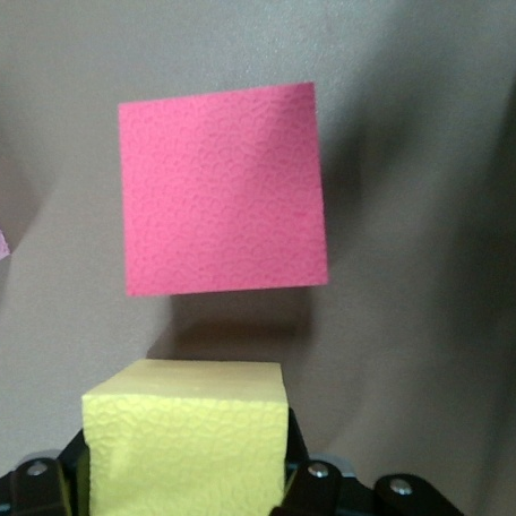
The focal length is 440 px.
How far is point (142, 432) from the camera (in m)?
0.122
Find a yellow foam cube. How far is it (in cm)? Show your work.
Location: (187, 435)
Endpoints: (90, 451), (284, 452)
Size in the image = sqrt((284 - 90)**2 + (452 - 451)**2) = 194 px
True size ~ 5.5 cm
Depth = focal length * true size / size in the image = 440 * 5.5 / 194 = 12.5 cm
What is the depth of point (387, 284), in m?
0.180
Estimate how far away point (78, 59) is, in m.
0.200
